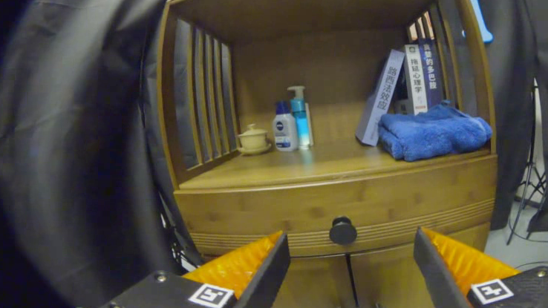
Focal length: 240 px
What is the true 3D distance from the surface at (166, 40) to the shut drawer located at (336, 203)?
43.6cm
